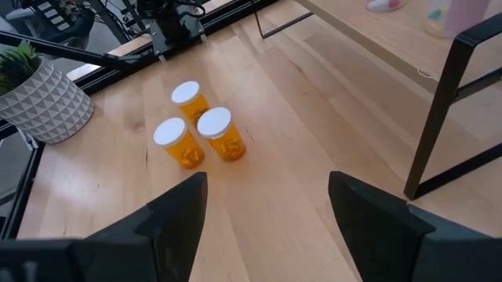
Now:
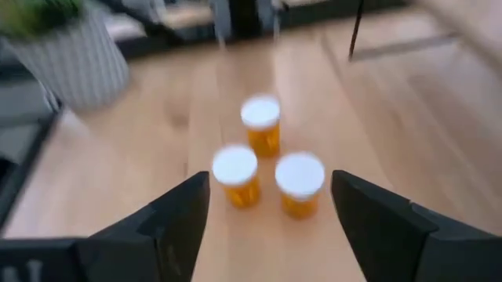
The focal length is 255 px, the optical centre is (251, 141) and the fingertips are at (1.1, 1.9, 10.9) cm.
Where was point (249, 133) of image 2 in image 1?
[182, 109]
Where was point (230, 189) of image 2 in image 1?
[179, 155]
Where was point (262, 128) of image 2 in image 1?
[188, 102]
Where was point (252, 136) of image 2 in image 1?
[185, 111]
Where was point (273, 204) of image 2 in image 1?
[214, 157]
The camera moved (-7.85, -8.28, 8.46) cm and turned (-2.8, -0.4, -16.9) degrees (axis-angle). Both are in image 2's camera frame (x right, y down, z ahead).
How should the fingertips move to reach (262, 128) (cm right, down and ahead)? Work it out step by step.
In image 1: (188, 102)
Lens distortion: small
Corrected for the turn = (188, 102) rotated by (2.8, 0.4, 16.9) degrees = (205, 73)
Parallax in x = 205 - 262 = -57 px
Pixels from centre = 205 - 251 = -46 px
Depth = (focal length × move right - pixels from centre × move ahead) / parallax = (255 × (-7.85) - (-46) × 8.46) / (-57) = (-2001.75 - (-389.16)) / (-57) = -1612.59 / (-57) = 28.3 cm
Right of the camera = (x - centre x) × depth / focal length = (262 - 251) × 28.3 / 255 = 1.2 cm
Down from the camera = (y - centre y) × depth / focal length = (128 - 141) × 28.3 / 255 = -1.4 cm
From the fingertips = (right, down, depth) - fingertips = (1.2, -1.4, 28.3) - (1.1, 1.9, 10.9) = (0.1, -3.3, 17.4) cm
Is that point where the fingertips would close? no
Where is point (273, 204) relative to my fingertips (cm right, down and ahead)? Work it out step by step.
In image 1: (214, 157)
Lens distortion: small
Corrected for the turn = (214, 157) rotated by (2.8, 0.4, 16.9) degrees = (215, 134)
Parallax in y = 134 - 204 = -70 px
Pixels from centre = 134 - 141 = -7 px
Depth = (focal length × move down - pixels from centre × move ahead) / parallax = (255 × (-8.28) - (-7) × 8.46) / (-70) = (-2111.4 - (-59.22)) / (-70) = -2052.18 / (-70) = 29.3 cm
Right of the camera = (x - centre x) × depth / focal length = (273 - 251) × 29.3 / 255 = 2.5 cm
Down from the camera = (y - centre y) × depth / focal length = (204 - 141) × 29.3 / 255 = 7.2 cm
From the fingertips = (right, down, depth) - fingertips = (2.5, 7.2, 29.3) - (1.1, 1.9, 10.9) = (1.4, 5.3, 18.4) cm
Is that point where the fingertips would close? no
